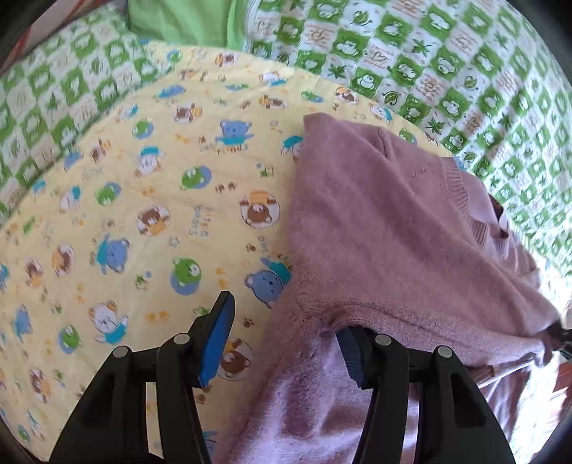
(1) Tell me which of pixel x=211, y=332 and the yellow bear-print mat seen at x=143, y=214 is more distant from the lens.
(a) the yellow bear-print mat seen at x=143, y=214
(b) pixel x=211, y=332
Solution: (a)
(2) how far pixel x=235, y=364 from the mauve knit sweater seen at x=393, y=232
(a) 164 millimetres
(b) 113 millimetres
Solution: (a)
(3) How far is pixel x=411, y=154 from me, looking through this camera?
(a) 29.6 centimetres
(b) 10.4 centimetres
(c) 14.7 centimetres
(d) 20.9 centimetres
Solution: (d)
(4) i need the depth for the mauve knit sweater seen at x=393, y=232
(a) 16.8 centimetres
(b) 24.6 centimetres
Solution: (a)
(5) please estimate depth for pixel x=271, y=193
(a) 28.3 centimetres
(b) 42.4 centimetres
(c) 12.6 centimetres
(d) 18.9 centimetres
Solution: (d)
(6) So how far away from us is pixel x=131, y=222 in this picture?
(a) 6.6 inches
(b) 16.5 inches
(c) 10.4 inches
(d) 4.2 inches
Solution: (a)
